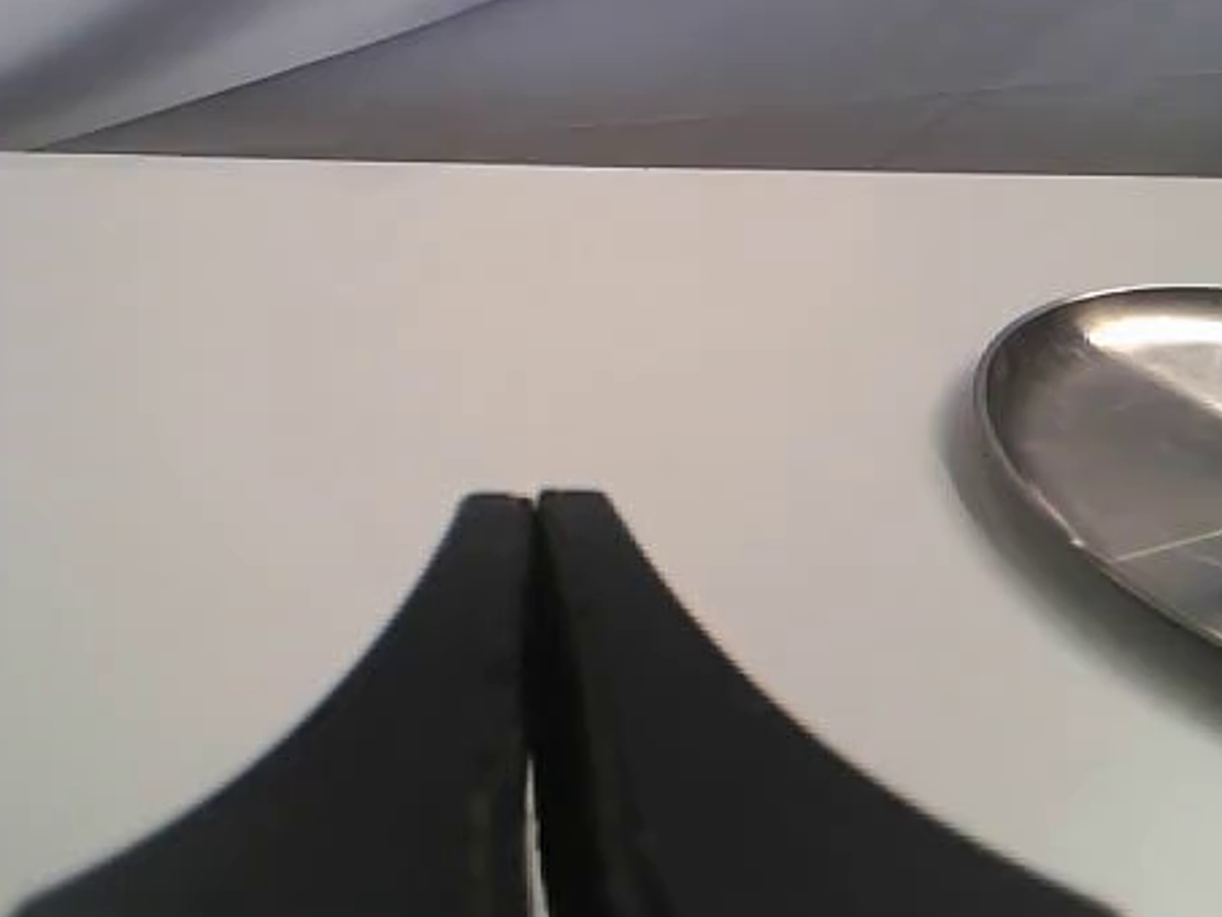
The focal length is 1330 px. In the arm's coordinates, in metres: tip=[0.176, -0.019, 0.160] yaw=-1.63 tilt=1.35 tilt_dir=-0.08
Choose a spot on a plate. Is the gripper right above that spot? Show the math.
Plate: pixel (1220, 472)
Where the gripper would land: below the image
Gap right in the image ≈ 0.253 m
Gap up in the image ≈ 0.269 m
Image right, in the arm's axes = (cos(yaw), sin(yaw)) = (cos(-1.63), sin(-1.63)) = (-0.059, -0.998)
Image up, in the arm's axes = (-sin(yaw), cos(yaw)) = (0.998, -0.059)
Move = gap right · image right + gap up · image up = 0.253 · (-0.059, -0.998) + 0.269 · (0.998, -0.059) = (0.254, -0.268) m
Target = tip + move = (0.176, -0.019) + (0.254, -0.268) = (0.430, -0.287) m
Length of the move = √(0.254² + (-0.268)²) = 0.369 m
Lined up (within 0.02 m)? 0.369 ≥ 0.02, so no
